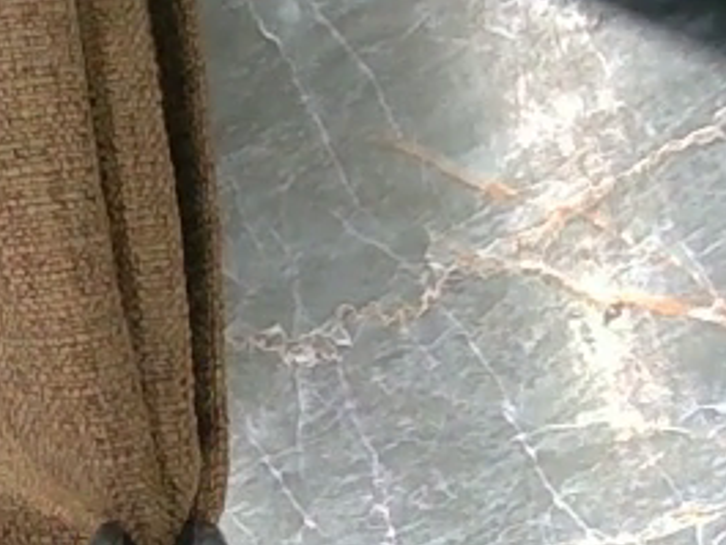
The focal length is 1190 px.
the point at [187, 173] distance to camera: 16 centimeters
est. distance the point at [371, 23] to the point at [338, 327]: 5 centimeters
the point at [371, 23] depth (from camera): 18 centimeters
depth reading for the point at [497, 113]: 18 centimeters
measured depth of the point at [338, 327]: 19 centimeters
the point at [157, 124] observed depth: 15 centimeters
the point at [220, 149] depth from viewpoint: 18 centimeters
